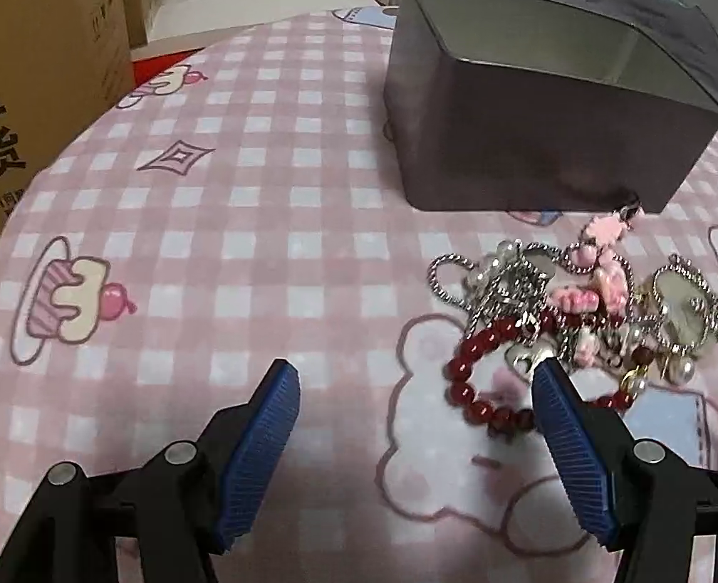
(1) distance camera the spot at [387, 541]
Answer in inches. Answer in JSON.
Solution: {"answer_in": 4.1}
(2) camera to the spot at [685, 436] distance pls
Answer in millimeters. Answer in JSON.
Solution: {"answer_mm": 121}
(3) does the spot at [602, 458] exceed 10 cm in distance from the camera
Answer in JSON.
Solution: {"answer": false}
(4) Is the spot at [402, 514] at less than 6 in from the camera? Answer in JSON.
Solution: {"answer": true}
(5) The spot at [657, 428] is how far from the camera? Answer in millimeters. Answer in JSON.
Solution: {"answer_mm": 123}
